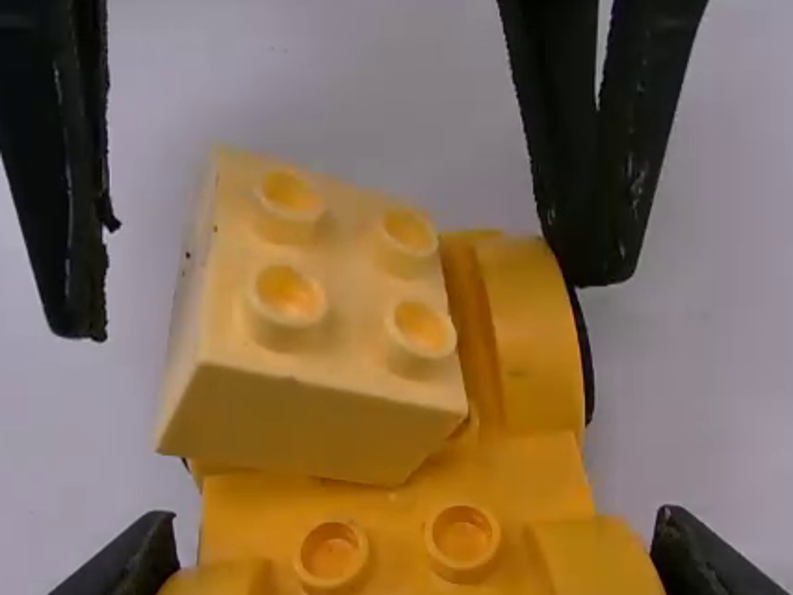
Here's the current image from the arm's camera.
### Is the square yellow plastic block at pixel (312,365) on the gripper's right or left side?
left

